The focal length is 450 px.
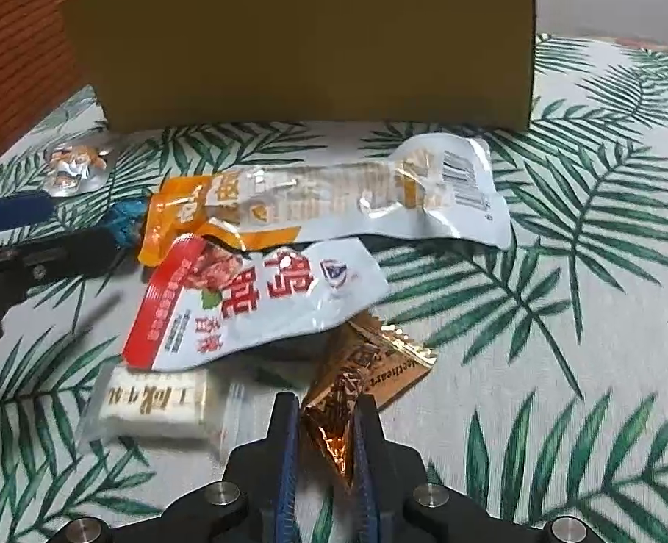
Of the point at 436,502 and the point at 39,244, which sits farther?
the point at 39,244

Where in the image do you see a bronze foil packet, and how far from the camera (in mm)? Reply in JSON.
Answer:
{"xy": [359, 381], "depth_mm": 130}

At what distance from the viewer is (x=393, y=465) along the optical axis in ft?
0.284

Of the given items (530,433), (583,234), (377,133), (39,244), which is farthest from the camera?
(377,133)

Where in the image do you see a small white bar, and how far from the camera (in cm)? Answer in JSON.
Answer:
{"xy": [154, 403], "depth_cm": 13.0}

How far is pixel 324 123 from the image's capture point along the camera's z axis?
0.268 m

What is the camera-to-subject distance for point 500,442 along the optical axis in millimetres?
119

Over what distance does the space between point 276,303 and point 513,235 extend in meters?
0.100

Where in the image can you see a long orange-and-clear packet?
[325, 200]

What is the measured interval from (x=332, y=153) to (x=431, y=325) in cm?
12.5

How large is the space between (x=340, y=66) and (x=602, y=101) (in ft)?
0.578

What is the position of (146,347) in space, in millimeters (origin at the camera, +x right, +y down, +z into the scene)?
(-63, 25, 142)

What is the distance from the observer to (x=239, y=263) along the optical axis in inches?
6.77

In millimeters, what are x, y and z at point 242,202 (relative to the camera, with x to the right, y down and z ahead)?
(-40, -31, 195)

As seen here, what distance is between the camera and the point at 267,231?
19.3 centimetres

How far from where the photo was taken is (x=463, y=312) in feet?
0.506

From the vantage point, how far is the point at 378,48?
0.221 metres

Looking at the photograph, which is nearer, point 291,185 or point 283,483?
point 283,483

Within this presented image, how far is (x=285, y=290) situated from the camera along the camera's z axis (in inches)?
5.95

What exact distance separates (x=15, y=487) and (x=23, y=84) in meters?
0.898
